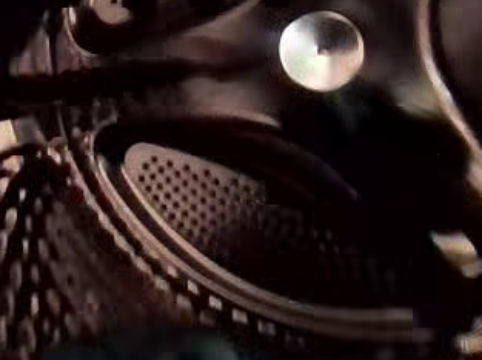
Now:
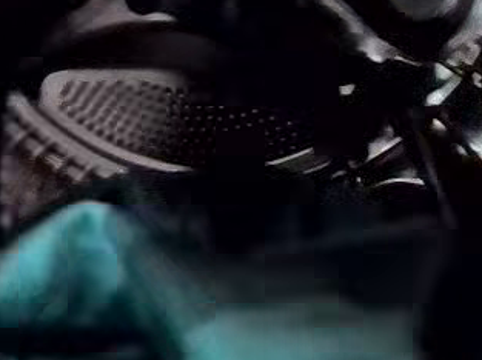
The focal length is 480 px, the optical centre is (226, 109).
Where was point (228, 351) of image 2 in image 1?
out of view
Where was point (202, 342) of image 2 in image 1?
out of view
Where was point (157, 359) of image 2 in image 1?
out of view
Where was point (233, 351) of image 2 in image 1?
out of view
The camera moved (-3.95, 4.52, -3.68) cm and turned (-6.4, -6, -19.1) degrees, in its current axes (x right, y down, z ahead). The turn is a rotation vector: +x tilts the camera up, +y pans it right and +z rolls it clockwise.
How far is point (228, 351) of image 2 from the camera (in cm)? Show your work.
Same point in image 1: out of view, so can't triangulate
Depth by eye ≈ 7.7 cm
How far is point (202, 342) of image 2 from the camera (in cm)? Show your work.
Same point in image 1: out of view, so can't triangulate
Depth by eye ≈ 7.8 cm
